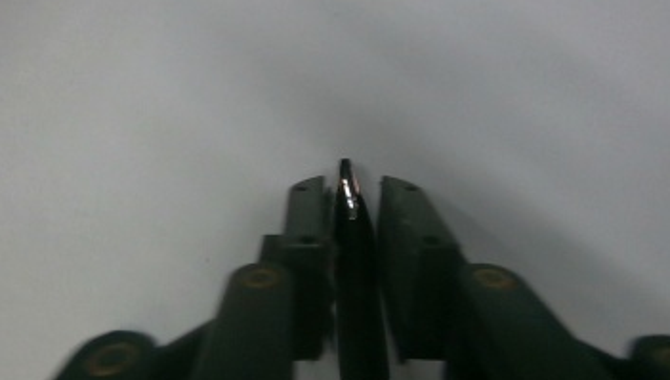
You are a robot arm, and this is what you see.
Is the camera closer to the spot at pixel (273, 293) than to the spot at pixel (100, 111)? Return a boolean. True
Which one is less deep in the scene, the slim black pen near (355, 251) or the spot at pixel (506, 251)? The slim black pen near (355, 251).
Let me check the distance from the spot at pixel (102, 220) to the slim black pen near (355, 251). About 6.9 cm.
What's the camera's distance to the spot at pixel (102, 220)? About 10.7 cm.
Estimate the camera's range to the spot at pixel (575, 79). About 12.4 cm.
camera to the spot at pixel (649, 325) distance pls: About 11.3 cm.
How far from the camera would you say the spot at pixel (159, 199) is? About 10.9 cm.
